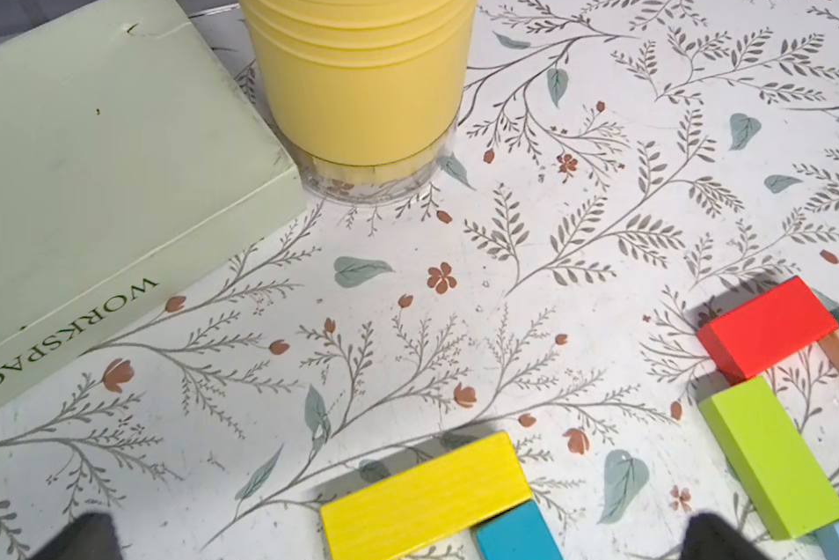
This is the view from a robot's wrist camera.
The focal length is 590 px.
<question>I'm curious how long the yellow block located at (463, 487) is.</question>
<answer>3 inches</answer>
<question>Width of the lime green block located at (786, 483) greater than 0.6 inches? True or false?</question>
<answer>true</answer>
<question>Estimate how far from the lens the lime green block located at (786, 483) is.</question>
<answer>10 inches</answer>
